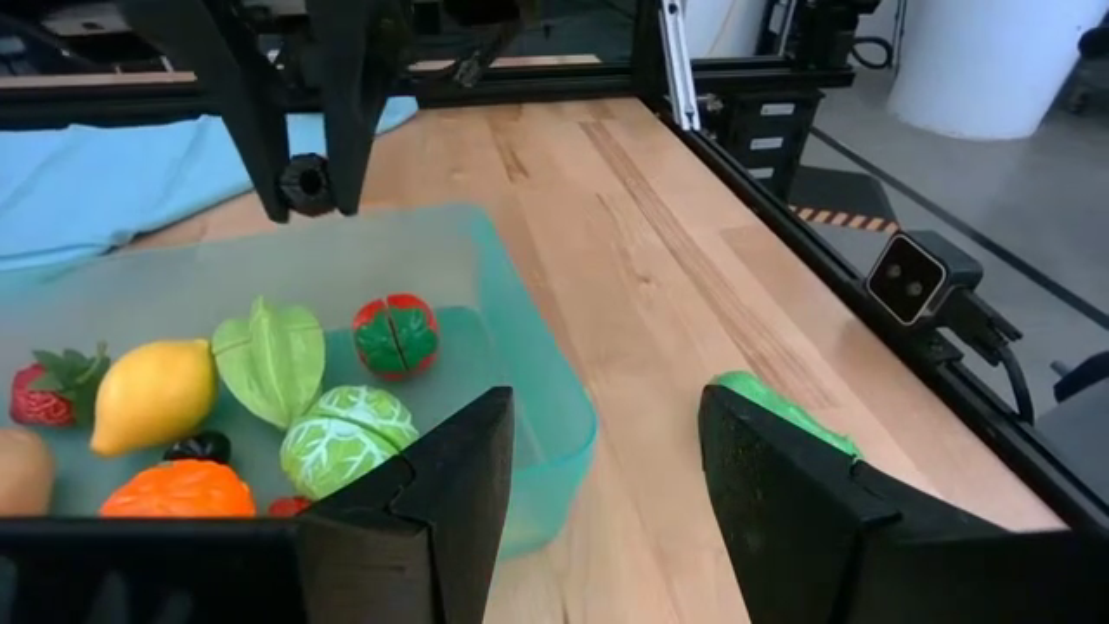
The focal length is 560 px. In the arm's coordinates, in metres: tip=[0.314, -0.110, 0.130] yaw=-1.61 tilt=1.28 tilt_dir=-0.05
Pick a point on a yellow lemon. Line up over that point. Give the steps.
Yellow lemon: at (156, 396)
Going straight down, the gripper lands: below the image
Gap right in the image ≈ -0.185 m
Gap up in the image ≈ 0.100 m
Image right, in the arm's axes = (cos(yaw), sin(yaw)) = (cos(-1.61), sin(-1.61)) = (-0.039, -0.999)
Image up, in the arm's axes = (-sin(yaw), cos(yaw)) = (0.999, -0.039)
Move = gap right × image right + gap up × image up = -0.185 × (-0.039, -0.999) + 0.100 × (0.999, -0.039) = (0.107, 0.181) m
New position = tip + move = (0.314, -0.110) + (0.107, 0.181) = (0.421, 0.071) m
Length of the move = √(0.107² + 0.181²) = 0.210 m
Already lined up (within 0.02 m)? 0.210 ≥ 0.02, so no
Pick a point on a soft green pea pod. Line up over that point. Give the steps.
Soft green pea pod: at (267, 345)
Going straight down, the gripper lands: below the image
Gap right in the image ≈ -0.144 m
Gap up in the image ≈ 0.126 m
Image right, in the arm's axes = (cos(yaw), sin(yaw)) = (cos(-1.61), sin(-1.61)) = (-0.039, -0.999)
Image up, in the arm's axes = (-sin(yaw), cos(yaw)) = (0.999, -0.039)
Move = gap right × image right + gap up × image up = -0.144 × (-0.039, -0.999) + 0.126 × (0.999, -0.039) = (0.131, 0.139) m
New position = tip + move = (0.314, -0.110) + (0.131, 0.139) = (0.445, 0.029) m
Length of the move = √(0.131² + 0.139²) = 0.191 m
Already lined up (within 0.02 m)? 0.191 ≥ 0.02, so no
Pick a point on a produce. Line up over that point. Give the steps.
Produce: at (356, 430)
Going straight down, the gripper lands: below the image
Gap right in the image ≈ -0.088 m
Gap up in the image ≈ 0.077 m
Image right, in the arm's axes = (cos(yaw), sin(yaw)) = (cos(-1.61), sin(-1.61)) = (-0.039, -0.999)
Image up, in the arm's axes = (-sin(yaw), cos(yaw)) = (0.999, -0.039)
Move = gap right × image right + gap up × image up = -0.088 × (-0.039, -0.999) + 0.077 × (0.999, -0.039) = (0.080, 0.085) m
New position = tip + move = (0.314, -0.110) + (0.080, 0.085) = (0.394, -0.025) m
Length of the move = √(0.080² + 0.085²) = 0.117 m
Already lined up (within 0.02 m)? 0.117 ≥ 0.02, so no
